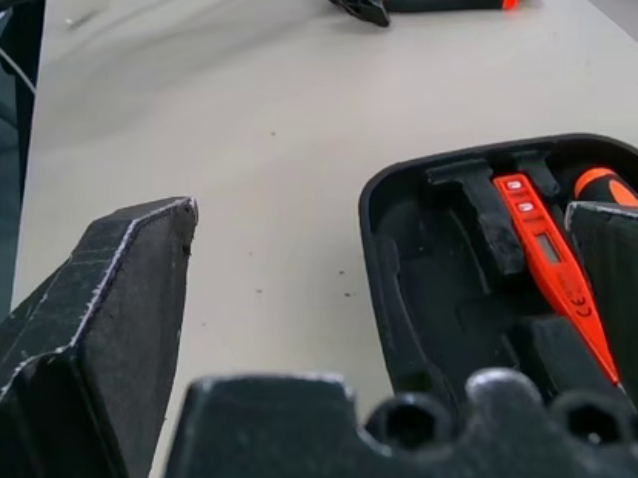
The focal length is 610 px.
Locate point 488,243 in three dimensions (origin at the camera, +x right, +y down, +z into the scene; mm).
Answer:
(71, 2, 252)

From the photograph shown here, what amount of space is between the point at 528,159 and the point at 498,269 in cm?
6.5

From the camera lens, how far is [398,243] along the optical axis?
0.27 m

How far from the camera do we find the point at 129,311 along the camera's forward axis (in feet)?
0.24

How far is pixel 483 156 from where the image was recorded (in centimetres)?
27.7

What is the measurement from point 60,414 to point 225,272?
0.21 m

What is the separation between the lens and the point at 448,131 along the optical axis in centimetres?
33.6

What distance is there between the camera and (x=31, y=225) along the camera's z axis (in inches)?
11.81

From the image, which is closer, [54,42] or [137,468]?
[137,468]

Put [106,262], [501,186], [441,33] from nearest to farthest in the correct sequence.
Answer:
[106,262] → [501,186] → [441,33]

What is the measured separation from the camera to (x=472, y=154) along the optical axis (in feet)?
0.91

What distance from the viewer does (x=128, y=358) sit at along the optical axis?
0.07 m

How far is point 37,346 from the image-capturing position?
2.38 inches

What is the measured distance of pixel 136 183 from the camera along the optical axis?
1.040 feet

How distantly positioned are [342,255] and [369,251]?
0.124ft

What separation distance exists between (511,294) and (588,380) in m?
0.05

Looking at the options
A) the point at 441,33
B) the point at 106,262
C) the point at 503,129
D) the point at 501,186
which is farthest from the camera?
the point at 441,33

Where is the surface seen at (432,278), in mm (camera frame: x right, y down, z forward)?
(49, 16, 258)

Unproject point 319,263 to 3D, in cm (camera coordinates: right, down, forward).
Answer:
(0.1, 1.1, 27.8)

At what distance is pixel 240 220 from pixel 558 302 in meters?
0.15

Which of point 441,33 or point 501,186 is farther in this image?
point 441,33

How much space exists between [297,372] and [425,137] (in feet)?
0.51

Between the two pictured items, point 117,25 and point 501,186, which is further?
point 117,25
